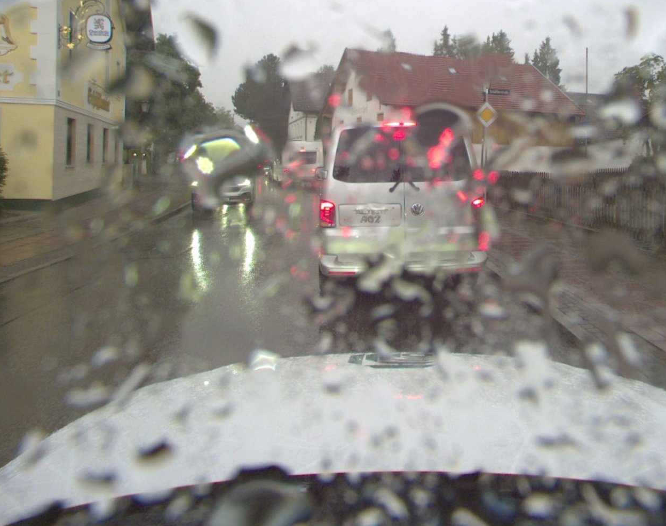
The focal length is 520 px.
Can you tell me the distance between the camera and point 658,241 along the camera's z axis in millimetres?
7334

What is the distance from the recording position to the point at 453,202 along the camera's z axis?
532 centimetres

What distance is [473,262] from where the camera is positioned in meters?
5.37

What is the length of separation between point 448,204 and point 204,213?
40.8ft

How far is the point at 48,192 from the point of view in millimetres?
13853

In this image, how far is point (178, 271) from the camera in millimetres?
7724

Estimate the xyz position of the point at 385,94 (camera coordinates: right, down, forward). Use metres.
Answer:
(3.26, -10.33, 30.86)

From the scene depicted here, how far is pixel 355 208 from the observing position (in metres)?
5.38

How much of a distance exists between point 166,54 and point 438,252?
2929 cm

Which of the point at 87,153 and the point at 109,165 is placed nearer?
the point at 87,153

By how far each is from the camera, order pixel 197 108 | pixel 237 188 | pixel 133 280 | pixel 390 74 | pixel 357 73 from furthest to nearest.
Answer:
1. pixel 197 108
2. pixel 357 73
3. pixel 390 74
4. pixel 237 188
5. pixel 133 280

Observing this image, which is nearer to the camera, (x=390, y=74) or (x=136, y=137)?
(x=390, y=74)

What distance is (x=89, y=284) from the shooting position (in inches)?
282

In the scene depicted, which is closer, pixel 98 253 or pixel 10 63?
pixel 98 253

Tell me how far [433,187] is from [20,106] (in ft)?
40.2

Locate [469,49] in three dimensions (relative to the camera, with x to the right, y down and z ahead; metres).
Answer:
(3.98, -6.09, 13.97)

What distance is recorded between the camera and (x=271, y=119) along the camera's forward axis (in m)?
74.8

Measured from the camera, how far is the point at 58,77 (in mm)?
13441

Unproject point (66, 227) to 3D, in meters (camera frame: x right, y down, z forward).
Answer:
(-5.95, -0.88, 12.42)

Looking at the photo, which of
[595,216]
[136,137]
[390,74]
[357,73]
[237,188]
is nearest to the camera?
[595,216]

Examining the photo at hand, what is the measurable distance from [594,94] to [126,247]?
21493mm

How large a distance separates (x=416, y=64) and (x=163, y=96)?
17305mm

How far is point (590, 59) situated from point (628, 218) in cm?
1775
